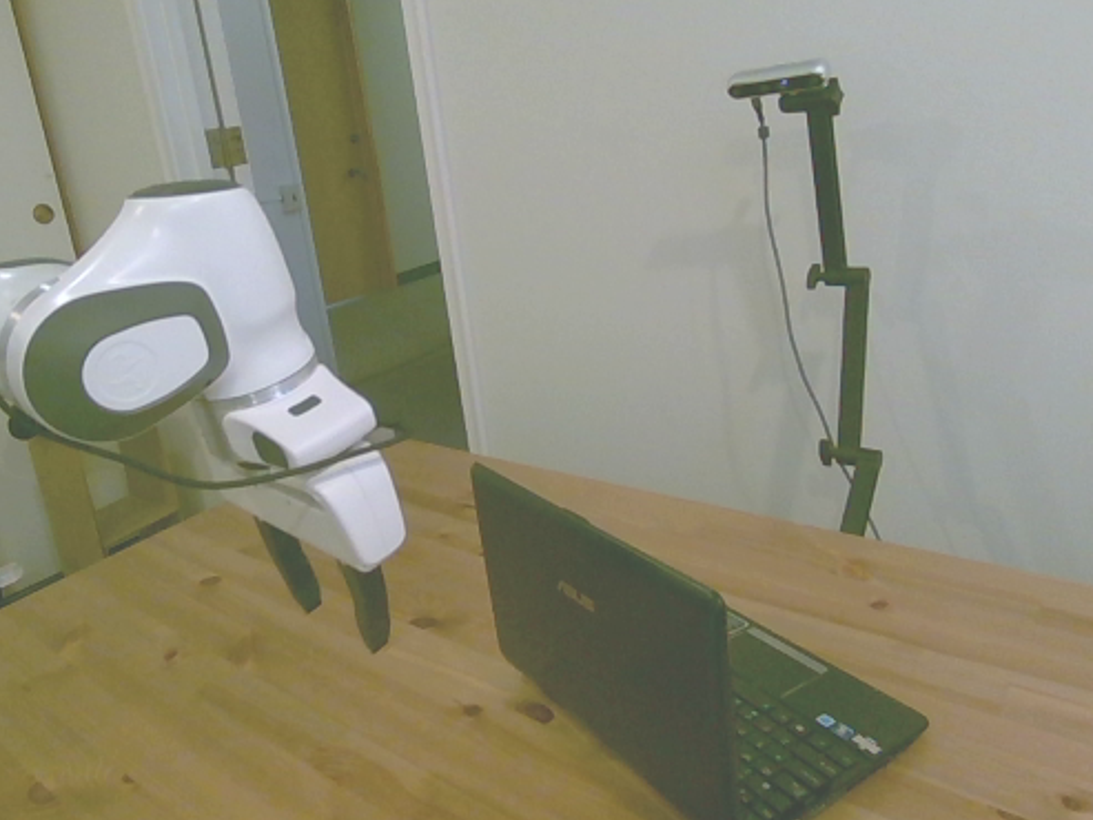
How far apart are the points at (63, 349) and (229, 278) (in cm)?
10.3
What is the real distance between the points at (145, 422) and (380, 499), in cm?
15.1
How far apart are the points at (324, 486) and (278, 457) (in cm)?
3.5
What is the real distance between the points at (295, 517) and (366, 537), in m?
0.077
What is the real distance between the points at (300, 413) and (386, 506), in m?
0.082
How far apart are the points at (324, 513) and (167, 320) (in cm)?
16.4
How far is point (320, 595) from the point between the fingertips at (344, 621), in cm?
4.1
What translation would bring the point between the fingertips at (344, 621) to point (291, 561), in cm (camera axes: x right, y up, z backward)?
-4.3, 4.5, -0.7
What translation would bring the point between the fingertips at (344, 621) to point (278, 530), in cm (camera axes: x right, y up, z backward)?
-5.0, 7.1, 0.5
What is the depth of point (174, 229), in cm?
51.2
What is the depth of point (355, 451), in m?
0.561
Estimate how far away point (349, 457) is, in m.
0.556
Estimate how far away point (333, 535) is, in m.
0.574
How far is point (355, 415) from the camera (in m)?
0.557
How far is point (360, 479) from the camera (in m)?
0.552
